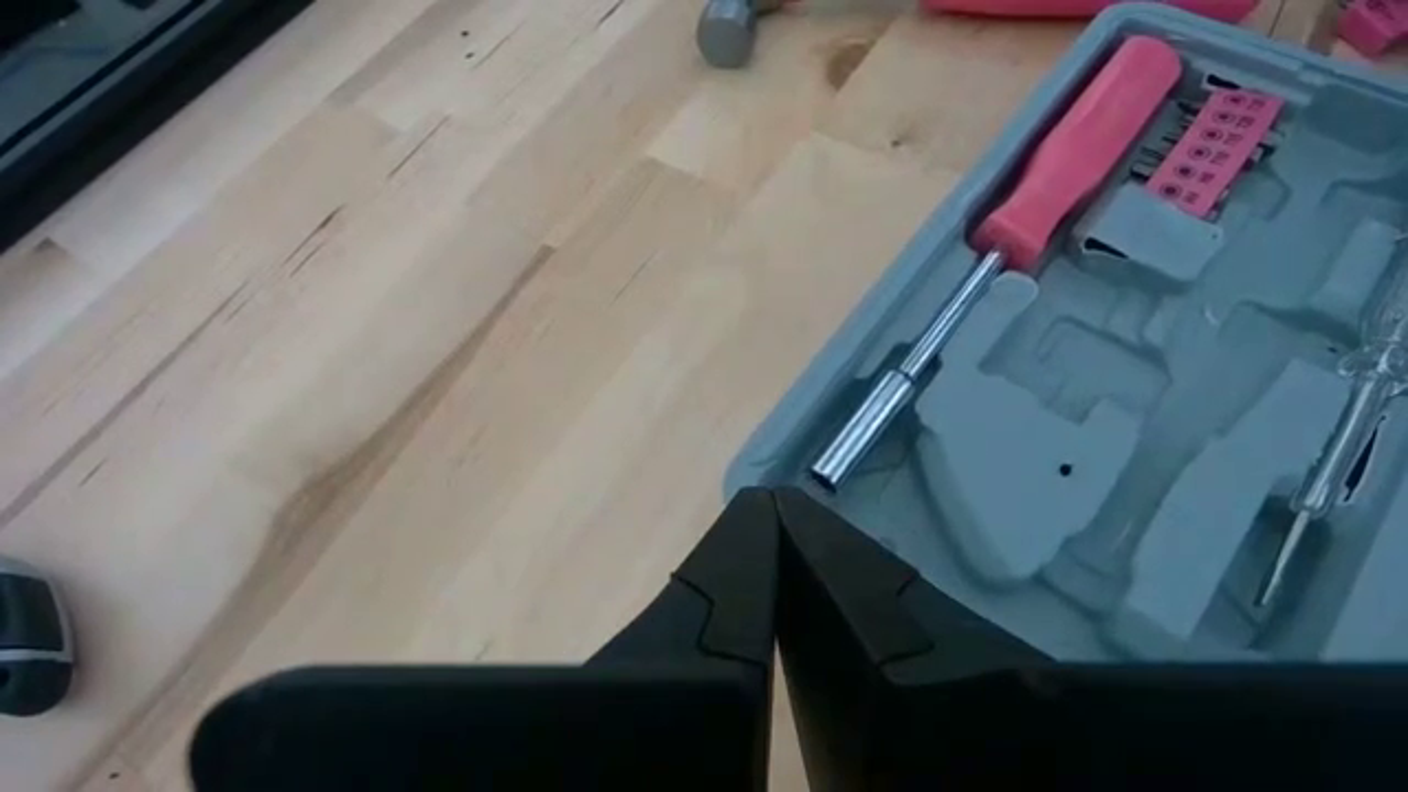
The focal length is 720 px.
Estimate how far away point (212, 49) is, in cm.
28.9
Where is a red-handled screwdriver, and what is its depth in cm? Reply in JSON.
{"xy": [1002, 247], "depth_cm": 19.0}
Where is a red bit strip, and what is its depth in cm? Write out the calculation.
Pixel: (1215, 146)
Endpoints: (1188, 126), (1243, 166)
Apparent size = sqrt((1243 - 1188)^2 + (166 - 126)^2) = 68 px
Real size ≈ 1.8 cm
Depth = focal length * real size / apparent size = 720 * 1.8 / 68 = 19.1 cm
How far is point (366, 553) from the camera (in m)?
0.193
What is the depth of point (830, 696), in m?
0.074
